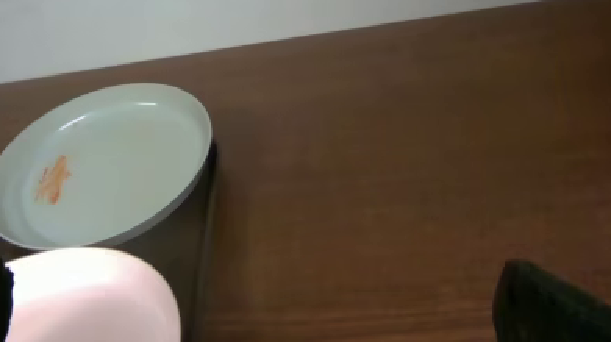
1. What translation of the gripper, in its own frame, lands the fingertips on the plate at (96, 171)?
0.132 m to the left; 0.164 m down; 0.290 m forward
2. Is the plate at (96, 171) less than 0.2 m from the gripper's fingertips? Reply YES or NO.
NO
